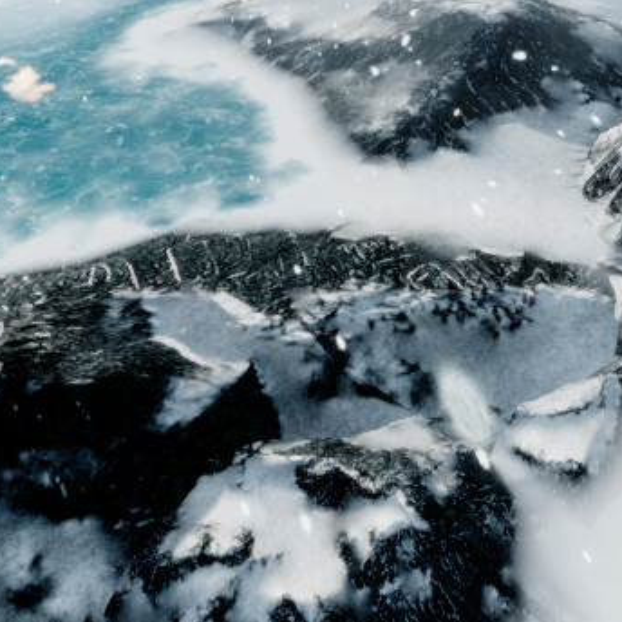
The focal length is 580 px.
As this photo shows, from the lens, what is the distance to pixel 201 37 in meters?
8.79

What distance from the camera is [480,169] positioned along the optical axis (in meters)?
5.89

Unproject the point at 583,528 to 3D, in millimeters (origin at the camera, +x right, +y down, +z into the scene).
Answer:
(1622, 1289, 3425)

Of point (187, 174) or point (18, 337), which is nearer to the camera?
point (18, 337)

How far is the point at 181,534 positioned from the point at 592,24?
25.8 ft

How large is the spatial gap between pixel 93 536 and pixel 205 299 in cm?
169

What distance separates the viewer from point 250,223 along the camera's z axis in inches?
218

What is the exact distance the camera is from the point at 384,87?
6839 mm

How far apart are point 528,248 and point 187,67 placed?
5762 millimetres

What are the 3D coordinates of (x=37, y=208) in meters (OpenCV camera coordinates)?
(-2.89, -1.10, 6.24)

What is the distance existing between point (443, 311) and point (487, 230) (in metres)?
1.38

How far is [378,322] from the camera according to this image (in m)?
4.11

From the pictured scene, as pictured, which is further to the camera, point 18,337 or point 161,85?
point 161,85

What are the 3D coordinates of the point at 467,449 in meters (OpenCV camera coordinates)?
(0.97, 0.84, 3.56)

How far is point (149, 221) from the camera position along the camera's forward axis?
5874 mm

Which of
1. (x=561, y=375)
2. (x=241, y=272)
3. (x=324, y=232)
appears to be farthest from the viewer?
(x=324, y=232)

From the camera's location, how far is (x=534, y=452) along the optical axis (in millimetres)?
3600

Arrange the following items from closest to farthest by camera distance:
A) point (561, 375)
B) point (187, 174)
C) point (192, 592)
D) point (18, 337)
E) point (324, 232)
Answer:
point (192, 592) < point (18, 337) < point (561, 375) < point (324, 232) < point (187, 174)

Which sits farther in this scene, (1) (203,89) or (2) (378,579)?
(1) (203,89)

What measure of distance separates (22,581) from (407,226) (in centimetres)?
391

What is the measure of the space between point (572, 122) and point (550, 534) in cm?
466

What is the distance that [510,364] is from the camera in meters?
4.01

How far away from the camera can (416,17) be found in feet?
24.6
